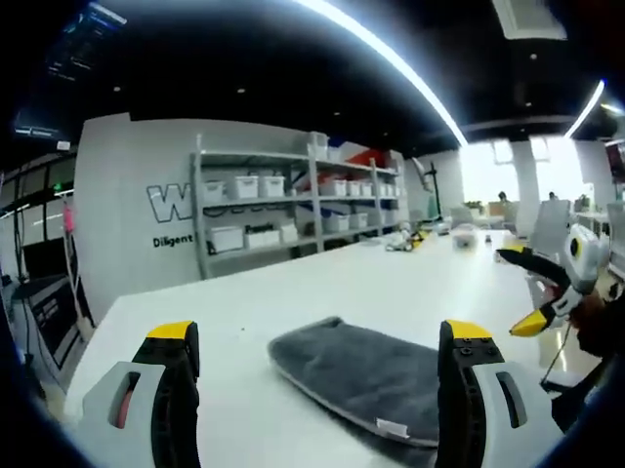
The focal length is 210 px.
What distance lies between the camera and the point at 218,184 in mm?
2352

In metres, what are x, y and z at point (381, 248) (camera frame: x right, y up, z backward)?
(0.440, -0.102, -1.351)

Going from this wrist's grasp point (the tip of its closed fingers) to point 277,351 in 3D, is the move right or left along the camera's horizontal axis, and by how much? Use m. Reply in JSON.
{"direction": "left", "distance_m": 0.064}

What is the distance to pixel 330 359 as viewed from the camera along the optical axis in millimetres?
311

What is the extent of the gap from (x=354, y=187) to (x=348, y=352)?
149.80 inches

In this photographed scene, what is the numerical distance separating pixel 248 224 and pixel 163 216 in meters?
1.323

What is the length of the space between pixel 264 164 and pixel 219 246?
4.536ft

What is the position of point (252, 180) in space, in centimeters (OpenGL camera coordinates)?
(-80.1, 65.7, -246.6)

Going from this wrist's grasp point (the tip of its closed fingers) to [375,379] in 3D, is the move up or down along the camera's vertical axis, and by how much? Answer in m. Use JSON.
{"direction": "down", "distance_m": 0.170}

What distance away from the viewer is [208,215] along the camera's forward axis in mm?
2649

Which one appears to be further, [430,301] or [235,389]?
[430,301]

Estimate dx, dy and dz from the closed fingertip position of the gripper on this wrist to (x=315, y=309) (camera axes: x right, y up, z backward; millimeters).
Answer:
(2, -159, -417)

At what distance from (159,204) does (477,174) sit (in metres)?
7.029

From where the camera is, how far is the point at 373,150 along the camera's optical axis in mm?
5289

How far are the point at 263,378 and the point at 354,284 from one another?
0.504 m

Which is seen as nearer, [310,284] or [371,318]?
[371,318]

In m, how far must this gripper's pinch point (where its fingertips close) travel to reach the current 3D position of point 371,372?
0.235

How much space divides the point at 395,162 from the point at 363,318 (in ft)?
18.612

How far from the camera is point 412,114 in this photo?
12.115ft

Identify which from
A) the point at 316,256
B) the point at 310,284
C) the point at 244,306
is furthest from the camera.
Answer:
the point at 316,256

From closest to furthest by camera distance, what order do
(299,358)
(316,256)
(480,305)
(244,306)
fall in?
1. (299,358)
2. (480,305)
3. (244,306)
4. (316,256)

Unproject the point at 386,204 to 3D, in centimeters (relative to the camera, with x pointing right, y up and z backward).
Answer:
(188.6, 77.7, -533.2)

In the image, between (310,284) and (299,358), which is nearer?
(299,358)

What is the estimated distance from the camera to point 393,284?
25.87 inches

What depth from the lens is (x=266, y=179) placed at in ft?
8.447

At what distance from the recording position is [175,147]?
238.4 centimetres

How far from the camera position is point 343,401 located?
210mm
